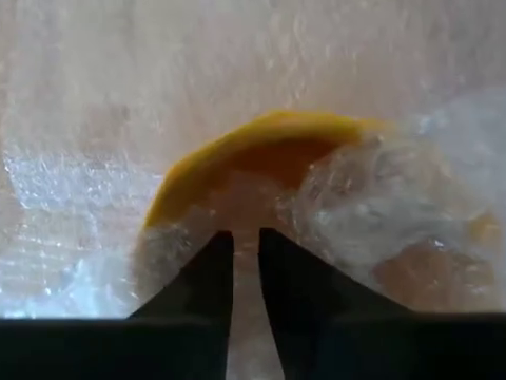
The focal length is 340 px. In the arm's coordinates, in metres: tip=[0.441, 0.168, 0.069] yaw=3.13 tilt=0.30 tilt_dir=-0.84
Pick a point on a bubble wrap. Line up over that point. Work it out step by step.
Bubble wrap: pixel (76, 90)
Going straight down, the gripper lands at: (259, 222)
Error right in the image ≈ -0.100 m
Error up in the image ≈ 0.062 m
Image right, in the arm's axes = (cos(yaw), sin(yaw)) = (cos(3.13), sin(3.13)) = (-1.000, 0.012)
Image up, in the arm's axes = (-sin(yaw), cos(yaw)) = (-0.012, -1.000)
Move = error right × image right + error up × image up = -0.100 × (-1.000, 0.012) + 0.062 × (-0.012, -1.000) = (0.099, -0.063) m
Goal = tip + move = (0.441, 0.168) + (0.099, -0.063) = (0.540, 0.105) m
Length of the move = √(0.099² + (-0.063)²) = 0.117 m
Already lined up (within 0.02 m)? 0.117 ≥ 0.02, so no
